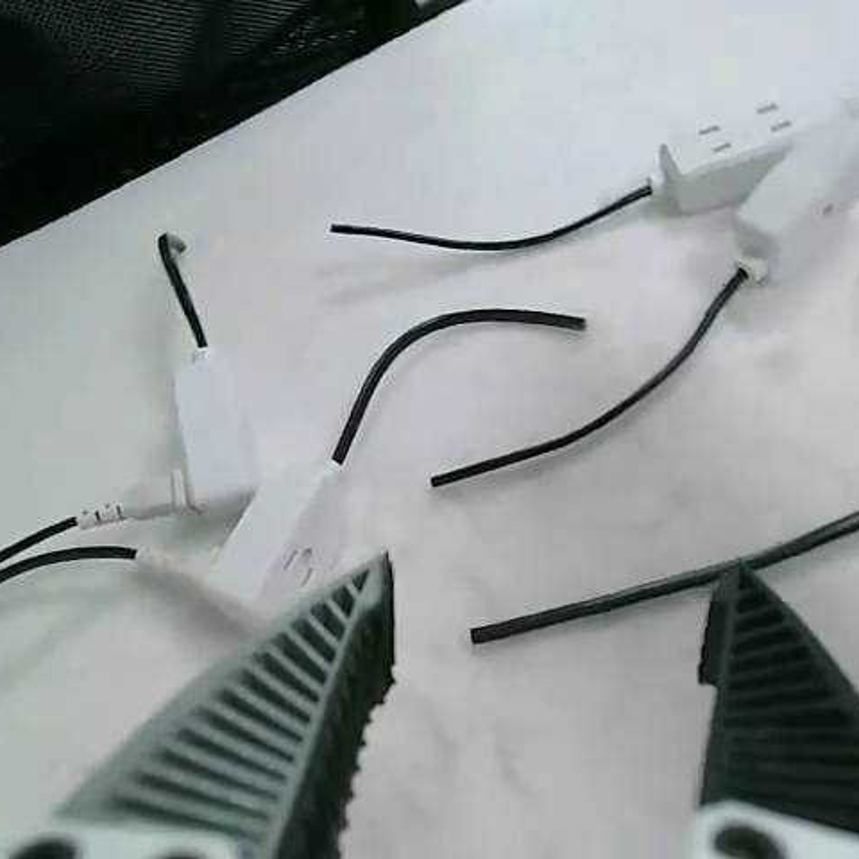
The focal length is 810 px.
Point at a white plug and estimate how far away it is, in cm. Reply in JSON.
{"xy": [793, 213], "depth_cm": 24.5}
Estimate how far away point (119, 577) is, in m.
0.256
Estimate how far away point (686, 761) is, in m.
0.190
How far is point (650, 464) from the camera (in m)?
0.226
